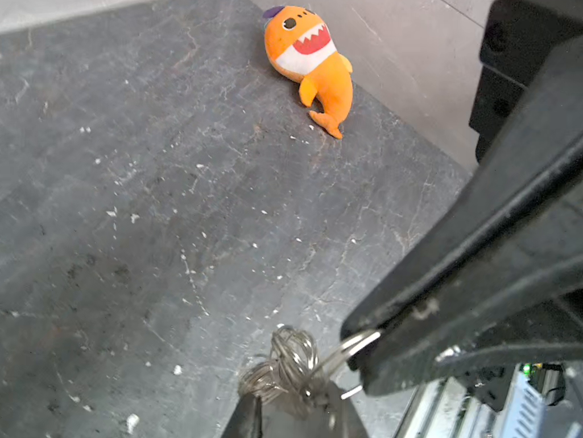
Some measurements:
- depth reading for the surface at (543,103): 7.6 cm
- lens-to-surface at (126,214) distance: 43.8 cm
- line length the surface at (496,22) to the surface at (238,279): 37.1 cm
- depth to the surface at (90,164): 46.0 cm
